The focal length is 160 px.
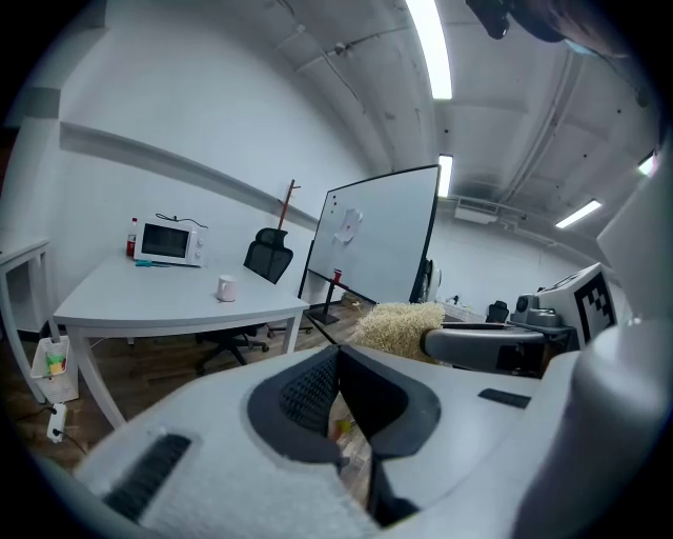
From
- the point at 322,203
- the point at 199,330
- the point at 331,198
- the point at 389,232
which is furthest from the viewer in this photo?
the point at 322,203

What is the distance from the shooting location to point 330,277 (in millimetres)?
1301

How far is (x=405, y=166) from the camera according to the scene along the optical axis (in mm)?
2753

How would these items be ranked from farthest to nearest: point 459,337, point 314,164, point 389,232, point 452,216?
point 452,216
point 314,164
point 389,232
point 459,337

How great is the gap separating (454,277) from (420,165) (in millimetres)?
2466

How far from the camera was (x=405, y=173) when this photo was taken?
89.2 cm

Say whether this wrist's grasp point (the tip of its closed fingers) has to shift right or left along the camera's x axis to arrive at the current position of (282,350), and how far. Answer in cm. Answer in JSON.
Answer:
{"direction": "left", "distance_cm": 31.7}

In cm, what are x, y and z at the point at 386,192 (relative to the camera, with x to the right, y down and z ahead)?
(34.3, -51.5, 99.5)

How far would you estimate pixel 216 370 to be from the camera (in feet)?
2.820

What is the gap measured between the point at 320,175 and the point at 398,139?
1589mm

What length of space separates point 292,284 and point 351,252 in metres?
1.290

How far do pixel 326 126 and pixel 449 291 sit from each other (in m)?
3.831

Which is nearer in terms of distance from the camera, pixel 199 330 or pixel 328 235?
pixel 199 330

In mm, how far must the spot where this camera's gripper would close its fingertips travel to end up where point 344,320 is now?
2616

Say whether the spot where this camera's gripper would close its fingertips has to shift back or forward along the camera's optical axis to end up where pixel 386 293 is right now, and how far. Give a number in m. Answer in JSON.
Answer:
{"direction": "forward", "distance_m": 0.756}

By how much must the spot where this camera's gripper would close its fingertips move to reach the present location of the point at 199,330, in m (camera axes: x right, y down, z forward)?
(-0.449, 0.148, 0.287)

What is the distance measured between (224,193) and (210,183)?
150 mm

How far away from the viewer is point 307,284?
240.3cm

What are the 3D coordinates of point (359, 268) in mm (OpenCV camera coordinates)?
(156, 10, 1067)

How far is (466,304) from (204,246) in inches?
165.76

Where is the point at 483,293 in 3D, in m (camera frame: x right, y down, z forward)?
(3.096, 0.541, 2.611)

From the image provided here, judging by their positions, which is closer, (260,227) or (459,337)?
(459,337)

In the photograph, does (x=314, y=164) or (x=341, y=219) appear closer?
(x=341, y=219)

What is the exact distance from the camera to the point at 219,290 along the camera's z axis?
0.541 m

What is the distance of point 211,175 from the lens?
40.84 inches

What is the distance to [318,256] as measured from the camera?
1.520m

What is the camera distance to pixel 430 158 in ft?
7.449
